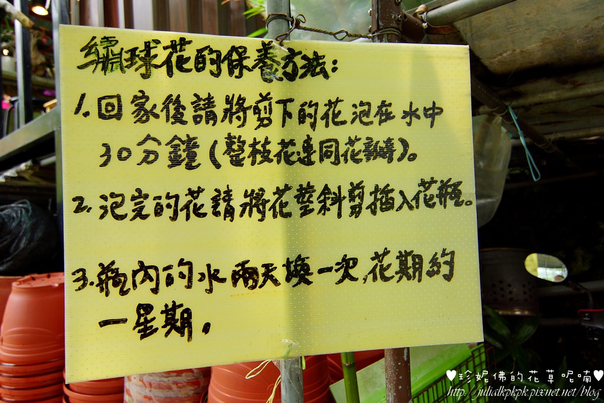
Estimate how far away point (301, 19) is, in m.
0.680
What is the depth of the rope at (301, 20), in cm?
70.2
